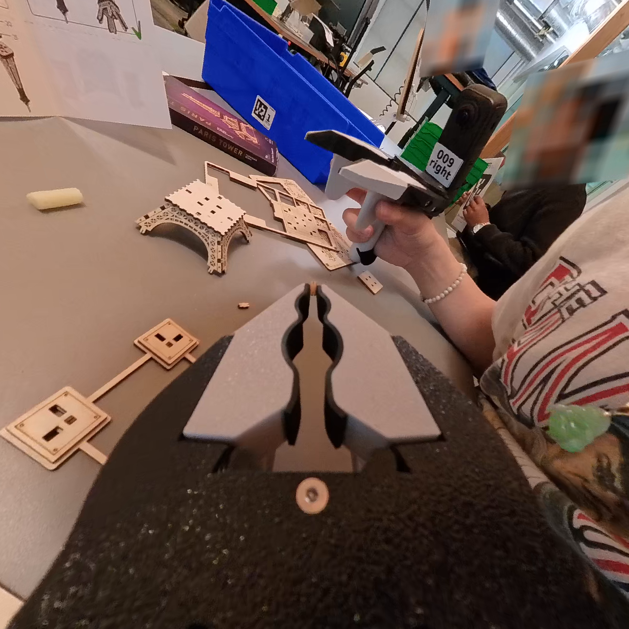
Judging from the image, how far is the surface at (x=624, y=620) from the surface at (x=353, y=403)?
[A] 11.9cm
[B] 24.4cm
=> [B] 24.4cm
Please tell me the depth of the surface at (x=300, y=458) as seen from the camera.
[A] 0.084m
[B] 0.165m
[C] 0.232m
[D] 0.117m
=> [B] 0.165m
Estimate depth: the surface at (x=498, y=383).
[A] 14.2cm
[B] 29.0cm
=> [B] 29.0cm
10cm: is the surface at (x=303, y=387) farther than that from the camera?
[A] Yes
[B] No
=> [A] Yes
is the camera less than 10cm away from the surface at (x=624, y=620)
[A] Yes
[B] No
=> [B] No
